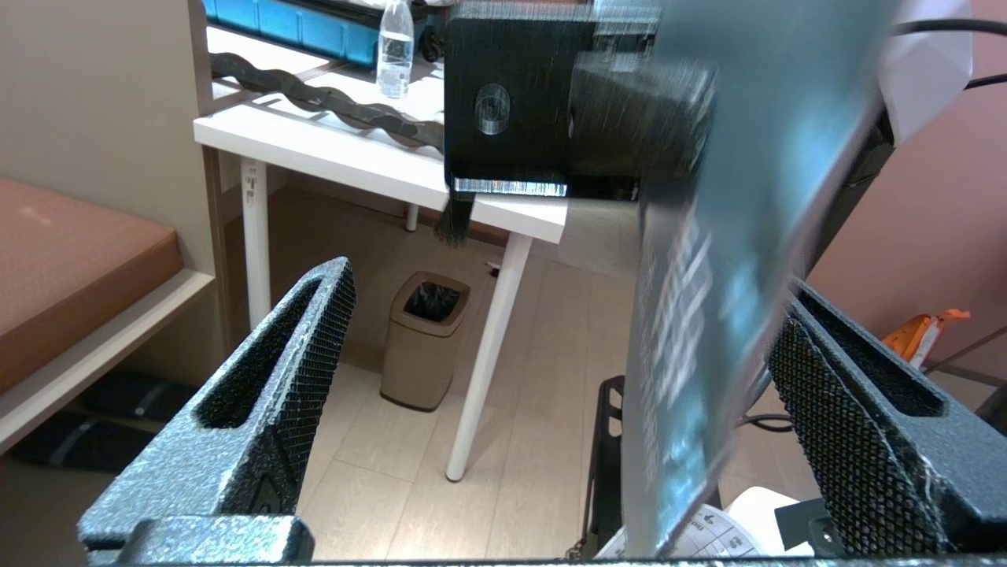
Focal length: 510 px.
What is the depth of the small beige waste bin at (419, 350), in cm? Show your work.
True span: about 35.2 cm
Edge pixels: (408, 407), (436, 274)
Apparent span = sqrt((436 - 408)^2 + (407 - 274)^2) = 136 px
Depth = focal length * true span / apparent span = 510 * 35.2 / 136 = 132.0 cm
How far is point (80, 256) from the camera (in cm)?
76.0
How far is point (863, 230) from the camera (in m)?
1.905
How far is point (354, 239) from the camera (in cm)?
190.5
